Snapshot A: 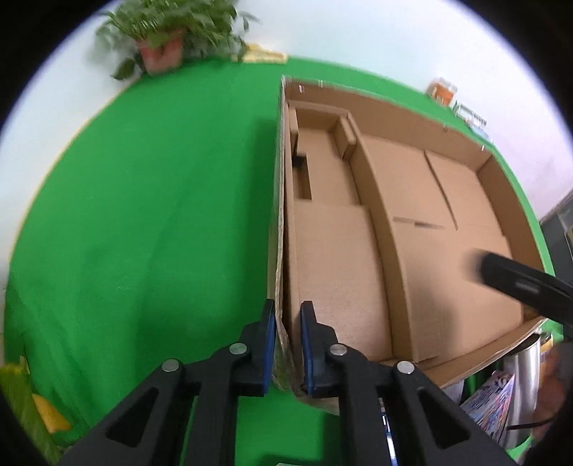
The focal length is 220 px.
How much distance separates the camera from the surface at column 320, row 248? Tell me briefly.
Approximately 162 mm.
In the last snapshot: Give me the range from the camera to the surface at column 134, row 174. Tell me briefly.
Looks like 255 mm.
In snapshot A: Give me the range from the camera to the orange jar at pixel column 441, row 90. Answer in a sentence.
The orange jar at pixel column 441, row 90 sits about 510 mm away.
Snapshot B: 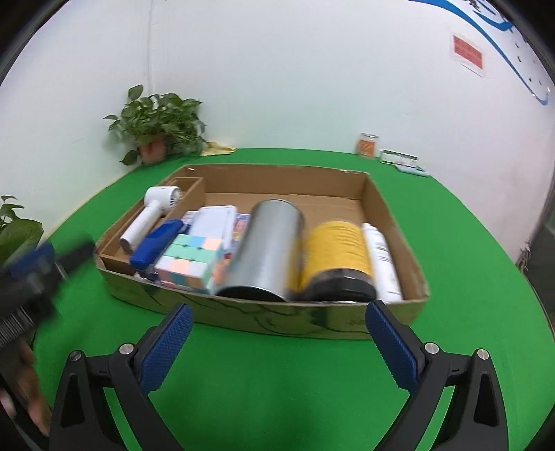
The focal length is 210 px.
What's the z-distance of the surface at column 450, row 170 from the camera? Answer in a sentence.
Its depth is about 830 mm.
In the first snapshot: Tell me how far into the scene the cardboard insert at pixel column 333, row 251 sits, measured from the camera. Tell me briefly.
162 mm or so.
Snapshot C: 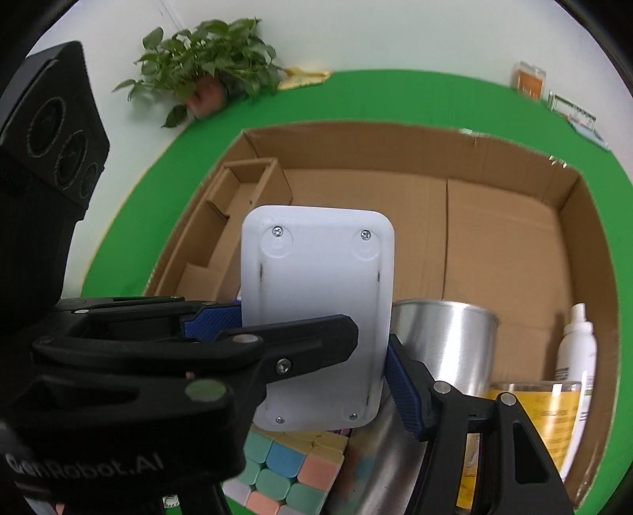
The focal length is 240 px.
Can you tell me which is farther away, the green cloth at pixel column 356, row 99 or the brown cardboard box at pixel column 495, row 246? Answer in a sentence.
The green cloth is further.
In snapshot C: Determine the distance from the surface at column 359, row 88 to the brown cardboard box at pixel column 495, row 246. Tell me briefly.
Around 491 mm, point to point.
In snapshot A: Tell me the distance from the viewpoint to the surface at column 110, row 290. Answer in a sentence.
That's 184 mm.
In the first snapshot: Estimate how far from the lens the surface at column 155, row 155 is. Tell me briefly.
Somewhere near 274 mm.
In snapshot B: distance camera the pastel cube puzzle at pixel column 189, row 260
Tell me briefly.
Looks like 186 mm.
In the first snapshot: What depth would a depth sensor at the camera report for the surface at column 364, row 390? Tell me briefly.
About 54 mm.
